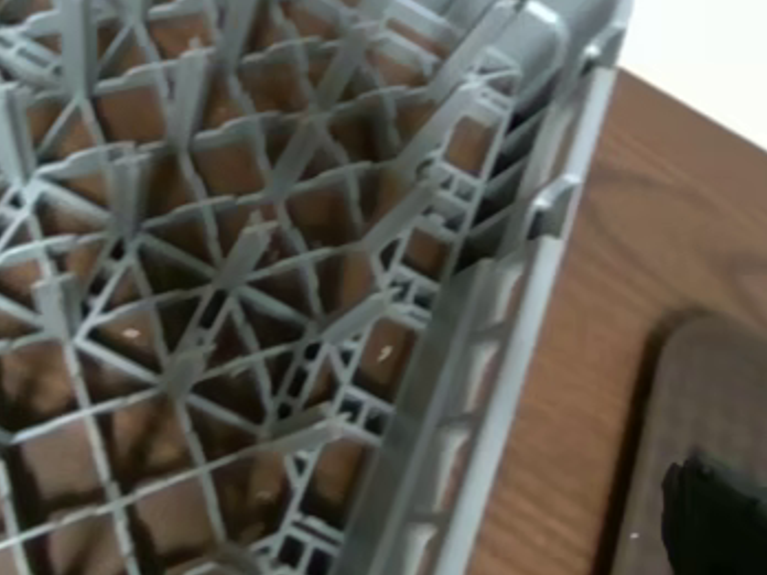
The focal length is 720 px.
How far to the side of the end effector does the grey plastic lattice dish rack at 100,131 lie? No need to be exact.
10 centimetres left.
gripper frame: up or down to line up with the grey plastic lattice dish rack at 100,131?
Down.
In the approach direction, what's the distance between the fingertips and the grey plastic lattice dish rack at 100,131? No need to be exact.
About 27 centimetres.
